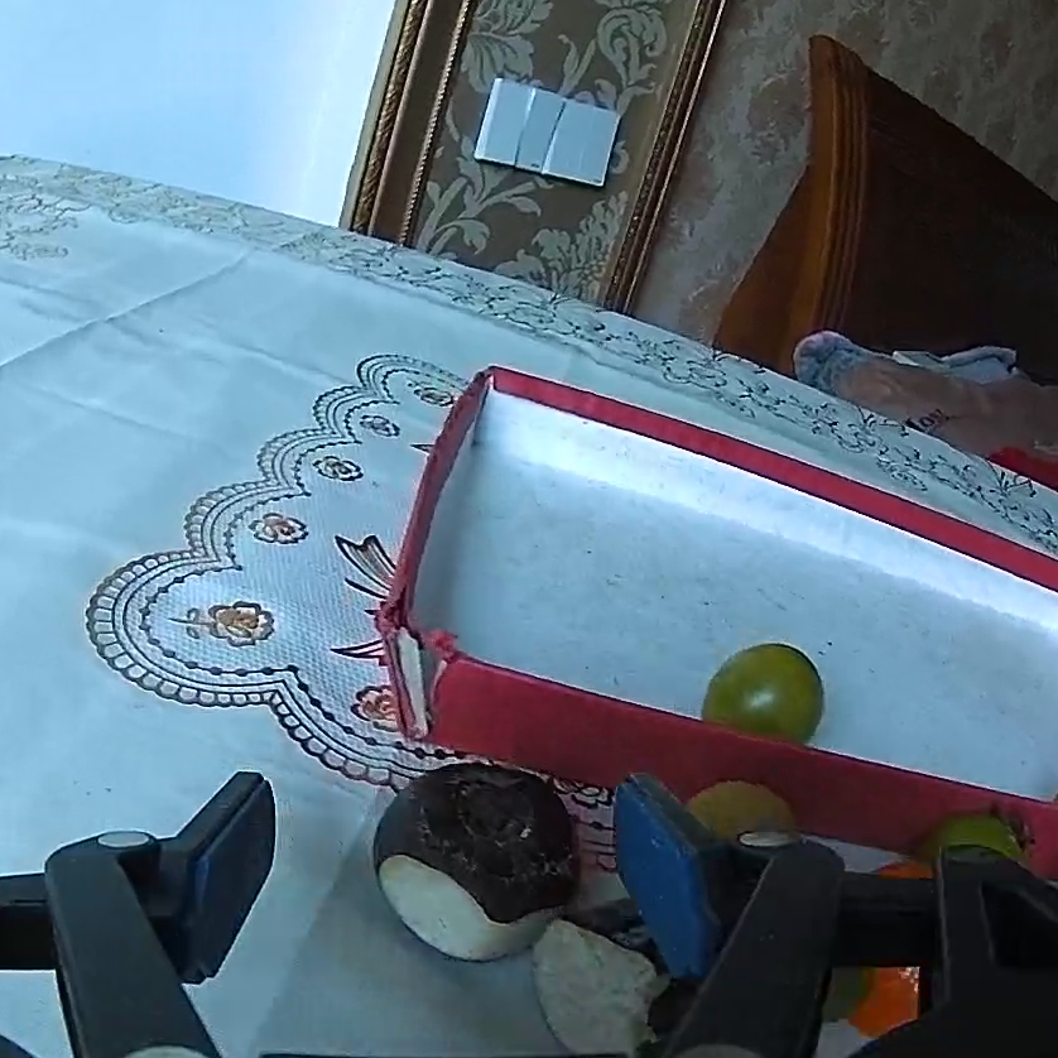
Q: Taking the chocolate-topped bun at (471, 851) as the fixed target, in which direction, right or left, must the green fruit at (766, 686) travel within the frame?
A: left
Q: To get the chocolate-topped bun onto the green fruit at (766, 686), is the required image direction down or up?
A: up
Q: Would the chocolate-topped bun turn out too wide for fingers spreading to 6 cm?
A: no
